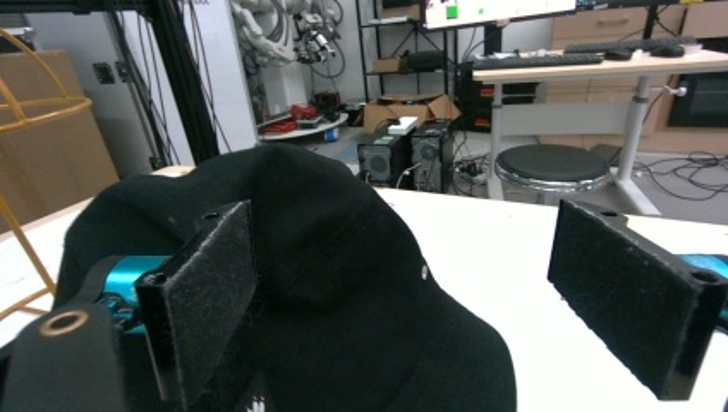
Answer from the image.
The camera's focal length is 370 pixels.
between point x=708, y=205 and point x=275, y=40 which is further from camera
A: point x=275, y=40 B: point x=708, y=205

A

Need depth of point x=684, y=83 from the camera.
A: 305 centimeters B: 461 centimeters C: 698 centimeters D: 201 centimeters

D

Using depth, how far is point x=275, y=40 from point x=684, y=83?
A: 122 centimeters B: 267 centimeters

B

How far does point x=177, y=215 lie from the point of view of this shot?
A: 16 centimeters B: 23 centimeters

A

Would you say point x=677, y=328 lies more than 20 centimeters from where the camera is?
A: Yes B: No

B

